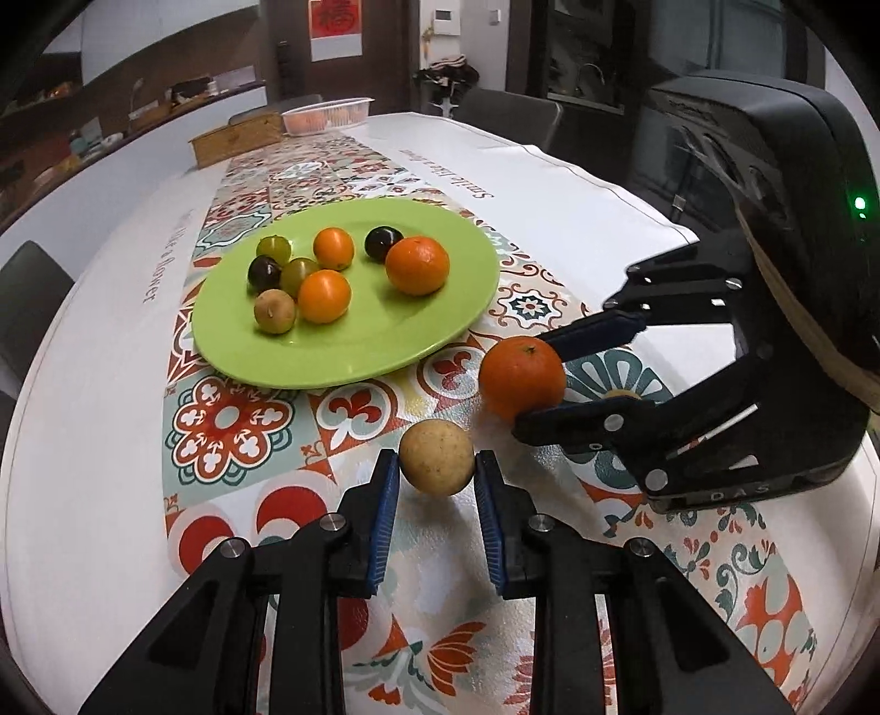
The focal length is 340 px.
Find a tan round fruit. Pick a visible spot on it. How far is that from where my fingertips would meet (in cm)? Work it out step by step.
Where the fingertips would meet: pixel (435, 461), depth ≈ 13.1 cm
Tan round fruit: pixel (435, 450), depth ≈ 11.1 cm
Forward = object depth − fingertip depth = 11.1 − 13.1 = -2.0 cm
Right of the fingertips ≈ 0.0 cm
Down from the fingertips ≈ -0.9 cm
Total distance = √(forward² + right² + down²) = √((-2.0)² + 0.0² + (-0.9)²) = 2.2 cm
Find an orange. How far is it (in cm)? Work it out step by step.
Location: (417, 262)
Edges: (385, 265), (449, 265)
Span in pixels = 449 − 385 = 64 px
True span ≈ 3.9 cm
Depth = focal length × true span / span in pixels = 340 × 3.9 / 64 = 20.7 cm
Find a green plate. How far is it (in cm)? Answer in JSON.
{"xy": [386, 329], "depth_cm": 19.6}
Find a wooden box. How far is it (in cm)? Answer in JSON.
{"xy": [218, 145], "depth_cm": 60.7}
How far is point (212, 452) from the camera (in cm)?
14.7
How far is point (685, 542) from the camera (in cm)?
11.7
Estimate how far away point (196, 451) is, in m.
0.147
